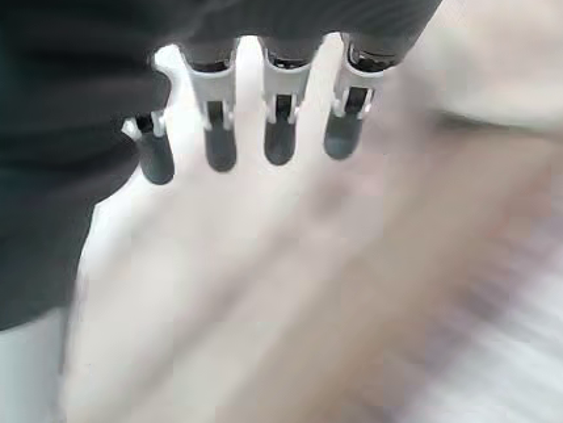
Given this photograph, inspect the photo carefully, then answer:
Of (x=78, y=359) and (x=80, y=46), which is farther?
(x=78, y=359)

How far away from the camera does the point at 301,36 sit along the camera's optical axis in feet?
0.352

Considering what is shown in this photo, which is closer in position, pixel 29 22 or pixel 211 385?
pixel 29 22

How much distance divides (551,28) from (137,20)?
0.405m

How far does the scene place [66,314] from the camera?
0.068 meters

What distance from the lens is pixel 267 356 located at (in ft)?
1.097

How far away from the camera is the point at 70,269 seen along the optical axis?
0.214 feet

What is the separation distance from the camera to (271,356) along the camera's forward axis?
0.335 meters

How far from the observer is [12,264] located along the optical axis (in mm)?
55

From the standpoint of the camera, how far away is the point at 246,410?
324 millimetres

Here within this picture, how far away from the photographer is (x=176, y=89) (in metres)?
0.246

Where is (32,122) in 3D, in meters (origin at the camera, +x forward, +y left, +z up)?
(0.050, 0.032, 0.011)

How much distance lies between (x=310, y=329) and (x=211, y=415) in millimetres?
108

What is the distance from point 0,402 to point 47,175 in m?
0.041

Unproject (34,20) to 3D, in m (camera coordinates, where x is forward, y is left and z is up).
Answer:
(0.046, 0.029, 0.022)

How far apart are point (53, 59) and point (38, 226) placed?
0.89 inches

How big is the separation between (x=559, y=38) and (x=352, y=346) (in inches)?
11.95

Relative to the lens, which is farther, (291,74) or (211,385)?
(211,385)

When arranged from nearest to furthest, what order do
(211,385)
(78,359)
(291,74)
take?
(291,74) < (78,359) < (211,385)

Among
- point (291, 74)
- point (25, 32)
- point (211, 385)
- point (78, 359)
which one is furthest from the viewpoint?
point (211, 385)

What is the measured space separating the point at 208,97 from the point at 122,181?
0.075 m

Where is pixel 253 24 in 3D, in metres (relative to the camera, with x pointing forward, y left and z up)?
(0.099, 0.007, 0.044)

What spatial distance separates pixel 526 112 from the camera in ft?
1.280
